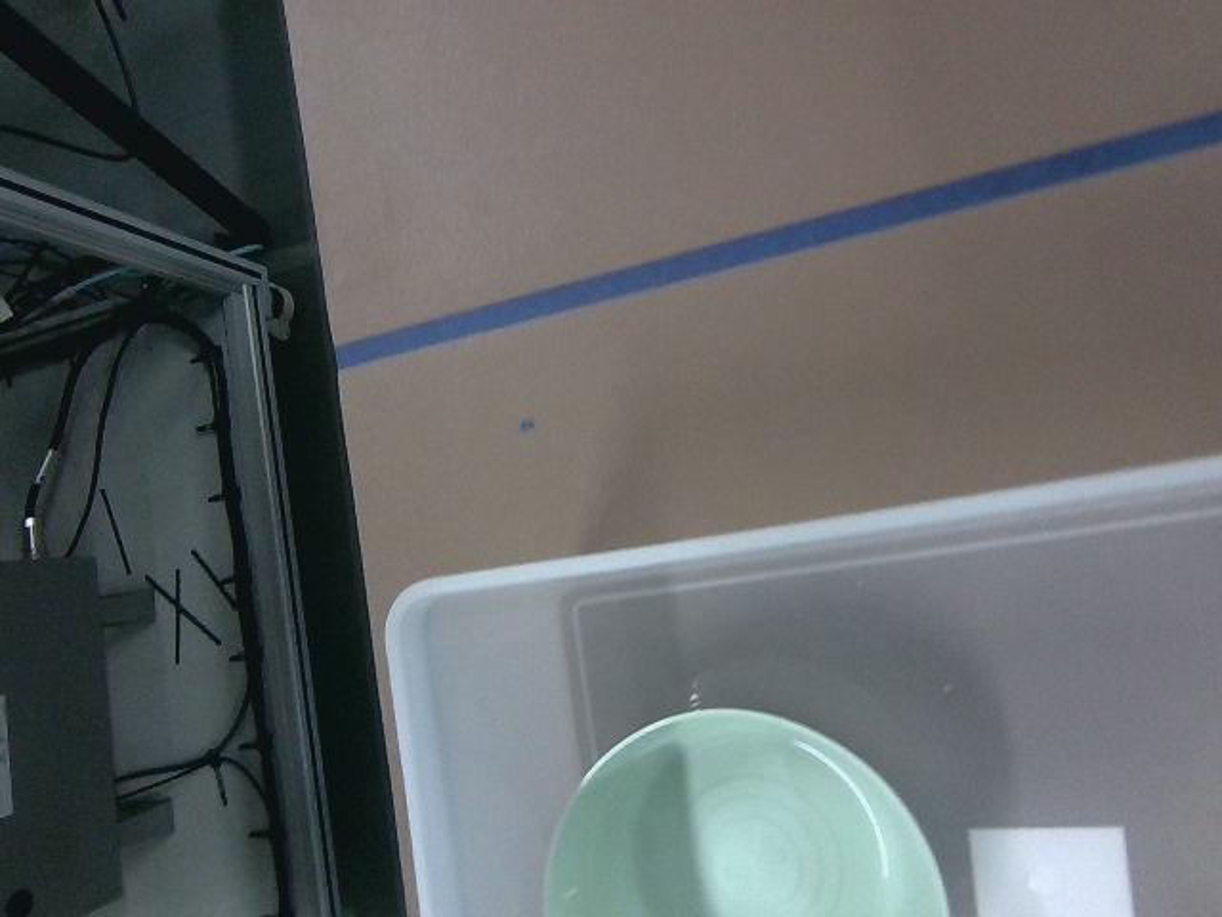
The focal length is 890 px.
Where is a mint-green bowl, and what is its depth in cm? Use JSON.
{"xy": [722, 812], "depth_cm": 30.6}
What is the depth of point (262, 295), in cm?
127.8
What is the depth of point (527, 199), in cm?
33.9
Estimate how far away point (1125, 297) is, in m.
0.278
